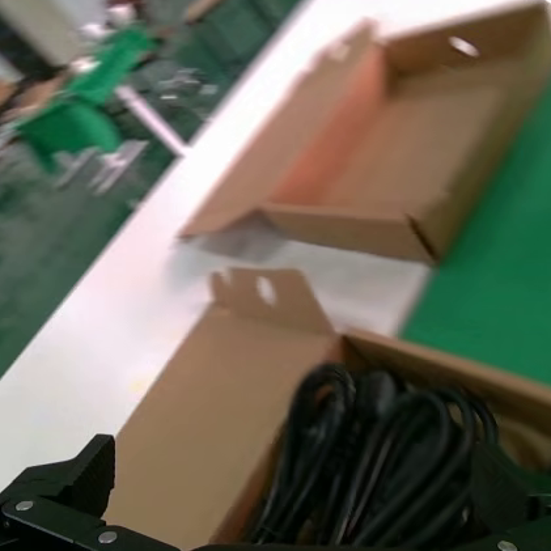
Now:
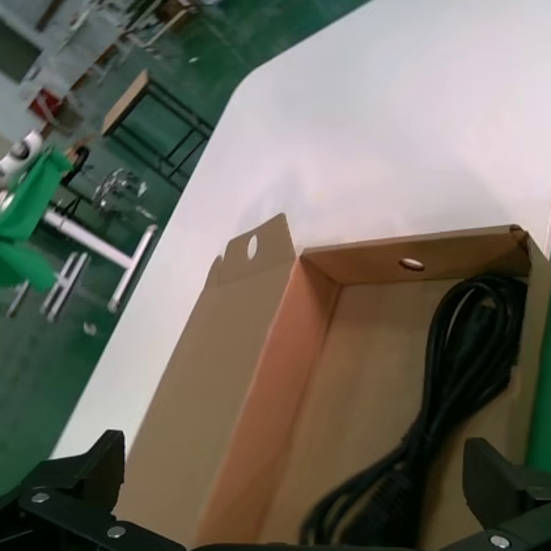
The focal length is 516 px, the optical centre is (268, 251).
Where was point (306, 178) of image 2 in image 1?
[380, 17]
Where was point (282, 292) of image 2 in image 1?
[351, 62]
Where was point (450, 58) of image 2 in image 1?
out of view
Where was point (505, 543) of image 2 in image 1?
on the gripper
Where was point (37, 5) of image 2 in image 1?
out of view
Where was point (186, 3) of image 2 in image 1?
out of view
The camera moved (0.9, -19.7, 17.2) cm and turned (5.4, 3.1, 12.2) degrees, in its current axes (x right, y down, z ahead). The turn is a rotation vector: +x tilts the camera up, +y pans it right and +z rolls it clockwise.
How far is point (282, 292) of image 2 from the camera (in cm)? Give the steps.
Match in image 1: (351, 62)
Lens distortion: small
Without the rotation = (351, 62) rotated by (-5.4, -3.1, -12.2) degrees = (286, 106)
Parallax in y = 106 - 292 = -186 px
Pixels from centre = 106 - 251 = -145 px
Depth = (focal length * move down - pixels from centre * move ahead) / parallax = (516 * (-19.7) - (-145) * 17.2) / (-186) = (-10165.2 - (-2494)) / (-186) = -7671.2 / (-186) = 41.2 cm
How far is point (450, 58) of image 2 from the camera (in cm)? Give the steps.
Match in image 1: out of view, so can't triangulate
Depth ~ 49.6 cm
